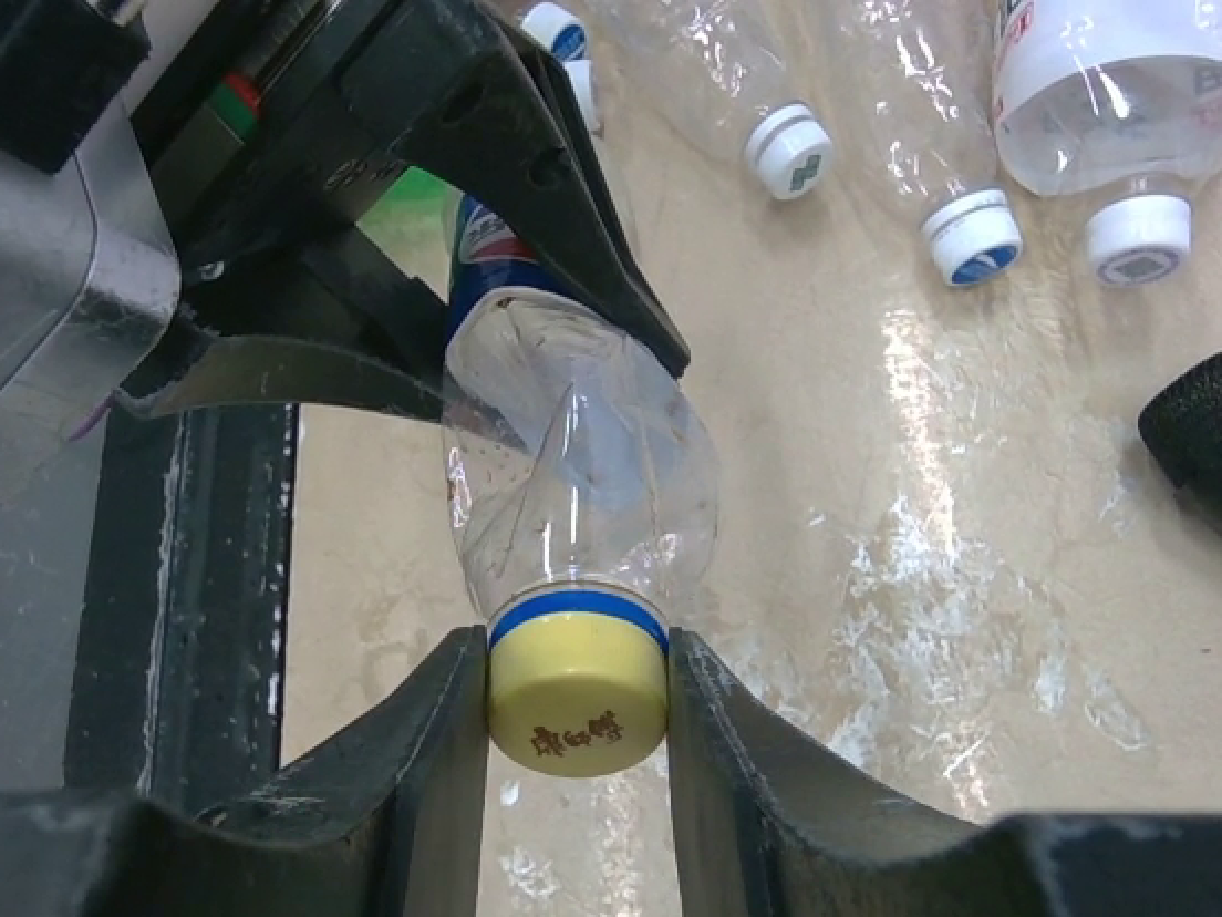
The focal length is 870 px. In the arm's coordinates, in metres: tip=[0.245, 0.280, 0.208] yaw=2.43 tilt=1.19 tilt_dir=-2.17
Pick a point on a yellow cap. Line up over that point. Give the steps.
Yellow cap: at (578, 703)
Where the gripper would land: (580, 649)
Gap right in the image ≈ 0.004 m
Gap up in the image ≈ -0.011 m
Image right, in the arm's axes = (cos(yaw), sin(yaw)) = (cos(2.43), sin(2.43)) = (-0.757, 0.653)
Image up, in the arm's axes = (-sin(yaw), cos(yaw)) = (-0.653, -0.757)
Move = gap right × image right + gap up × image up = 0.004 × (-0.757, 0.653) + (-0.011) × (-0.653, -0.757) = (0.004, 0.011) m
New position = tip + move = (0.245, 0.280) + (0.004, 0.011) = (0.249, 0.291) m
Length of the move = √(0.004² + 0.011²) = 0.012 m
Lined up already (within 0.02 m)? 0.012 < 0.02, so yes
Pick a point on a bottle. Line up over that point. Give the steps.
Bottle: at (1130, 100)
Where the gripper would land: (580, 649)
Gap right in the image ≈ 0.153 m
Gap up in the image ≈ 0.198 m
Image right, in the arm's axes = (cos(yaw), sin(yaw)) = (cos(2.43), sin(2.43)) = (-0.757, 0.653)
Image up, in the arm's axes = (-sin(yaw), cos(yaw)) = (-0.653, -0.757)
Move = gap right × image right + gap up × image up = 0.153 × (-0.757, 0.653) + 0.198 × (-0.653, -0.757) = (-0.245, -0.050) m
New position = tip + move = (0.245, 0.280) + (-0.245, -0.050) = (0.000, 0.230) m
Length of the move = √((-0.245)² + (-0.050)²) = 0.250 m
Lined up already (within 0.02 m)? 0.250 ≥ 0.02, so no
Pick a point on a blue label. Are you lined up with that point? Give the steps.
Blue label: at (490, 253)
Where the gripper would land: (580, 649)
Gap right in the image ≈ -0.027 m
Gap up in the image ≈ 0.096 m
Image right, in the arm's axes = (cos(yaw), sin(yaw)) = (cos(2.43), sin(2.43)) = (-0.757, 0.653)
Image up, in the arm's axes = (-sin(yaw), cos(yaw)) = (-0.653, -0.757)
Move = gap right × image right + gap up × image up = -0.027 × (-0.757, 0.653) + 0.096 × (-0.653, -0.757) = (-0.042, -0.090) m
New position = tip + move = (0.245, 0.280) + (-0.042, -0.090) = (0.203, 0.190) m
Length of the move = √((-0.042)² + (-0.090)²) = 0.099 m
Lined up (within 0.02 m)? 0.099 ≥ 0.02, so no
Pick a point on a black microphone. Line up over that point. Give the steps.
Black microphone: at (1207, 430)
Where the gripper would land: (580, 649)
Gap right in the image ≈ 0.162 m
Gap up in the image ≈ 0.087 m
Image right, in the arm's axes = (cos(yaw), sin(yaw)) = (cos(2.43), sin(2.43)) = (-0.757, 0.653)
Image up, in the arm's axes = (-sin(yaw), cos(yaw)) = (-0.653, -0.757)
Move = gap right × image right + gap up × image up = 0.162 × (-0.757, 0.653) + 0.087 × (-0.653, -0.757) = (-0.179, 0.040) m
New position = tip + move = (0.245, 0.280) + (-0.179, 0.040) = (0.066, 0.320) m
Length of the move = √((-0.179)² + 0.040²) = 0.183 m
Lined up already (within 0.02 m)? 0.183 ≥ 0.02, so no
